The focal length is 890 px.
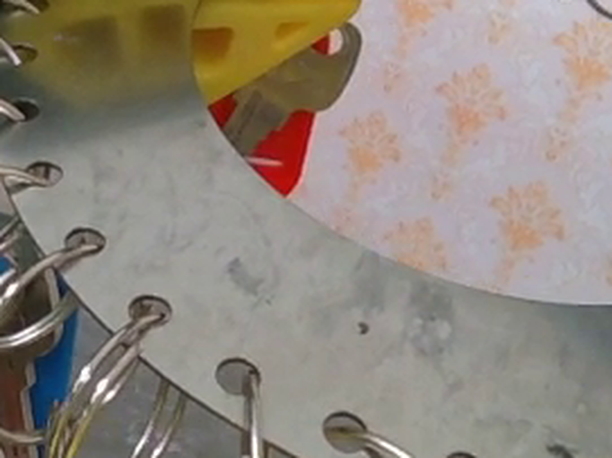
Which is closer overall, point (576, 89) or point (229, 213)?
point (229, 213)

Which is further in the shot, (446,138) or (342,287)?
(446,138)

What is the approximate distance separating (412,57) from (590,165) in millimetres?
160

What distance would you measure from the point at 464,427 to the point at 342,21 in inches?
3.23

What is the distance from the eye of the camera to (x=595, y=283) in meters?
0.62

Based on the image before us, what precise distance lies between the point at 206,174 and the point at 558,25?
0.56 m

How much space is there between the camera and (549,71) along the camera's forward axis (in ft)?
2.04

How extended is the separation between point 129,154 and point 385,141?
60.7 cm

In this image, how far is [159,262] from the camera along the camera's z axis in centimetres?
9.6

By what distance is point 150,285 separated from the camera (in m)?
0.09

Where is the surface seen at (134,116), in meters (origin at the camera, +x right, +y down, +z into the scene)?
(-0.022, -0.014, 0.111)

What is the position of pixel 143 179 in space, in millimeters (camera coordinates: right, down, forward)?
(-19, -6, 104)

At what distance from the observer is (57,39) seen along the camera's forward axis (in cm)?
12.0

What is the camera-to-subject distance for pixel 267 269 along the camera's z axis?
9.8 cm

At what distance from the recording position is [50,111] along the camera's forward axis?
111mm

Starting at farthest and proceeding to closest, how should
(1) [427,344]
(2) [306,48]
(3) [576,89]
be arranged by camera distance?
(3) [576,89], (2) [306,48], (1) [427,344]

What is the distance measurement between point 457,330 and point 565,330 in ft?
0.04

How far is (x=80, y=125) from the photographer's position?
0.358ft

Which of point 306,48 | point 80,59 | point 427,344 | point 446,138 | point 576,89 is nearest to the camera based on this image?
point 427,344

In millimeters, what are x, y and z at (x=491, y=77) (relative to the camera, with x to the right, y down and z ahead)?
(134, -111, 647)

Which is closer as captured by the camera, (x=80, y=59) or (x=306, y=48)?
(x=80, y=59)

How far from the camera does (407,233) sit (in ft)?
2.30
